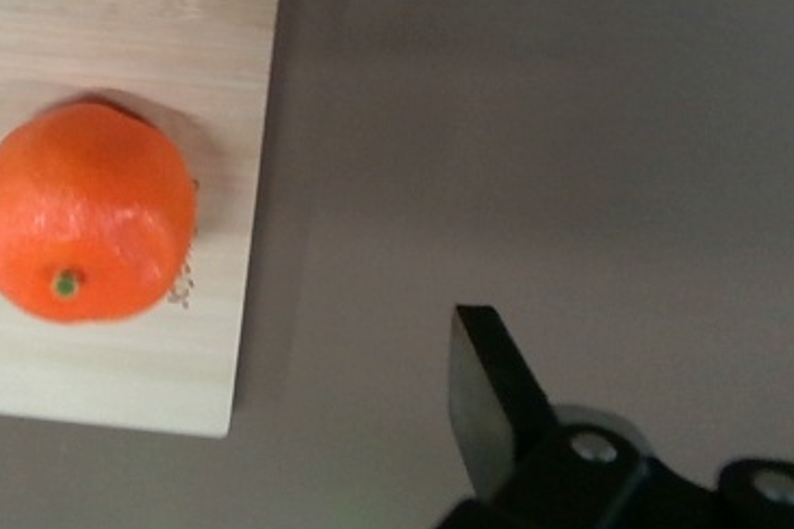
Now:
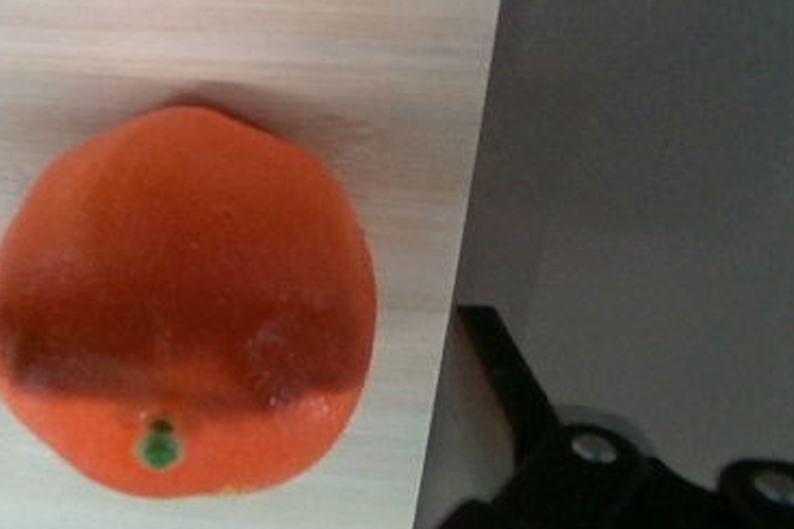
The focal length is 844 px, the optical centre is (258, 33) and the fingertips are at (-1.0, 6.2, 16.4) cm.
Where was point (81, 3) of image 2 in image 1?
[30, 39]
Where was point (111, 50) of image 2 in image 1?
[46, 67]
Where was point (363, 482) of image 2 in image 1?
[198, 347]
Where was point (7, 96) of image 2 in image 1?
out of view
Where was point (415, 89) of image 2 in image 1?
[225, 99]
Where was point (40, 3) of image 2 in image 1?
[5, 38]
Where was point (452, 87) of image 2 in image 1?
[246, 99]
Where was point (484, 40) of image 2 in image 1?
[264, 73]
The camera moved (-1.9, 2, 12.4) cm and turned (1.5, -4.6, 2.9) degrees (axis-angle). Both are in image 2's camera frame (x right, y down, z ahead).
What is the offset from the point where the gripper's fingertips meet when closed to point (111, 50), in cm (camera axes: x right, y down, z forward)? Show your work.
Match in image 1: (46, 67)
Lens distortion: too large to triangulate
Depth ≈ 17.5 cm
Right of the camera = (x - centre x) · depth / focal length = (111 - 258) · 17.5 / 844 = -3.0 cm
Down from the camera = (y - centre y) · depth / focal length = (50 - 33) · 17.5 / 844 = 0.4 cm
Offset = (right, down, depth) - fingertips = (-3.0, 0.4, 17.5) - (-1.0, 6.2, 16.4) = (-2.0, -5.8, 1.1) cm
If I closed now, would that point be between the fingertips? no
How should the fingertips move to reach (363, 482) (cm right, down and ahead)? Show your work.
Match in image 1: (198, 347)
Lens distortion: small
Corrected for the turn = (198, 347) rotated by (-1.5, 4.6, -2.9) degrees = (282, 373)
Disparity in y = 373 - 482 = -109 px
Pixels from centre = 373 - 33 = 340 px
Depth = (focal length · move down - pixels from centre · move ahead) / disparity = (844 · 2 - 340 · 12.4) / (-109) = (1688 - 4216) / (-109) = -2528 / (-109) = 23.2 cm
Right of the camera ≈ 2.9 cm
Down from the camera ≈ 12.5 cm
Offset = (right, down, depth) - fingertips = (2.9, 12.5, 23.2) - (-1.0, 6.2, 16.4) = (3.9, 6.3, 6.8) cm
If I closed now, would that point be between the fingertips? no
